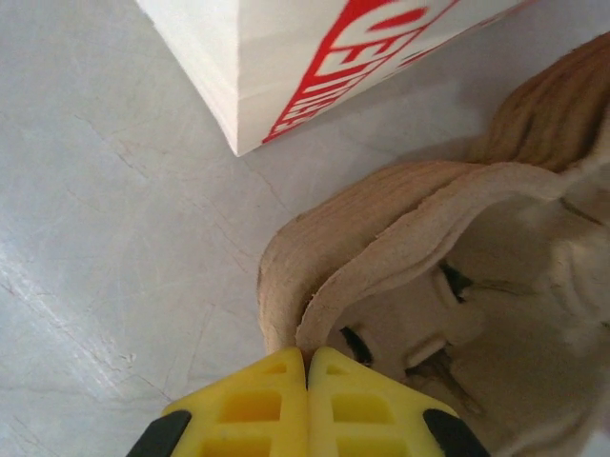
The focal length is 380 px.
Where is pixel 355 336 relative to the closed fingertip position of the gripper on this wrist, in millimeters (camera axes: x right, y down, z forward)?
(21, 8, 57)

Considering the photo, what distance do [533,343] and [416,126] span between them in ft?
0.373

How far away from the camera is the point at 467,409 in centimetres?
13.4

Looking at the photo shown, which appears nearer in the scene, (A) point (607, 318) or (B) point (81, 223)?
(A) point (607, 318)

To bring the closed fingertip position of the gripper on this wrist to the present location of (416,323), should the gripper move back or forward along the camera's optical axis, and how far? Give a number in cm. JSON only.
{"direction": "forward", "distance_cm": 6.0}

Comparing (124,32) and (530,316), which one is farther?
(124,32)

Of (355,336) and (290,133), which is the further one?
(290,133)

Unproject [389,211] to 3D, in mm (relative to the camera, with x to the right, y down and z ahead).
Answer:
(27, -5, 113)

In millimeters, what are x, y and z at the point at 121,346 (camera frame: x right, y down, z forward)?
(-89, 58, 185)

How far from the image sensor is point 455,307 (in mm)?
154

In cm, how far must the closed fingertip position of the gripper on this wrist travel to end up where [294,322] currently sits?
1.5

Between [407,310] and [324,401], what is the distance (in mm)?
94

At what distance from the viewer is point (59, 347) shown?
18.0 centimetres

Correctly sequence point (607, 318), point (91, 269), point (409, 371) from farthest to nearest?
point (91, 269) > point (409, 371) > point (607, 318)

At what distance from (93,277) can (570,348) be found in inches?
7.87

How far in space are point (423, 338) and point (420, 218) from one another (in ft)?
0.239

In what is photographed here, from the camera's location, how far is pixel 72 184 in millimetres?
168

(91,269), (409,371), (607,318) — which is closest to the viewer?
(607,318)

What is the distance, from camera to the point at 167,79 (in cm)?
16.8

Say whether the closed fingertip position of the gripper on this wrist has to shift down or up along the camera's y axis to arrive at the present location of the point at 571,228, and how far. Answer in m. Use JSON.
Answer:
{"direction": "up", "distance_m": 0.035}

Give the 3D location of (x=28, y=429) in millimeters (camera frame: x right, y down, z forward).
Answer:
(-135, 99, 184)

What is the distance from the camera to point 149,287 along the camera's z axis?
0.182 m

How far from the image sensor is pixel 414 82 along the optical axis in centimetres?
18.9

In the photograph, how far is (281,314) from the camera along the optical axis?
0.358 feet

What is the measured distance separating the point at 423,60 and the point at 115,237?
174 mm

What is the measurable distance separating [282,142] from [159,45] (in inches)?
2.71

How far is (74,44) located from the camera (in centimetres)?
15.9
